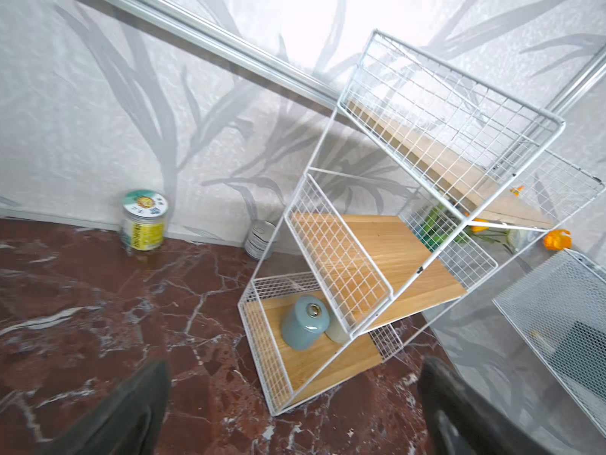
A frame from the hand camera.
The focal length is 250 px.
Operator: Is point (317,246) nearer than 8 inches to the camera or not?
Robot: no
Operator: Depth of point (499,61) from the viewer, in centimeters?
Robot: Somewhere near 56.0 centimeters.
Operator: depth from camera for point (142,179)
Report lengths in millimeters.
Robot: I'd estimate 495 millimeters.
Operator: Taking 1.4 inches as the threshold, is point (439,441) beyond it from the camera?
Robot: yes
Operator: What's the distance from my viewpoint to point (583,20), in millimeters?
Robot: Looks like 552 millimeters.
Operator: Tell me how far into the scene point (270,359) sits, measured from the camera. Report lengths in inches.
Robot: The depth is 18.4 inches.
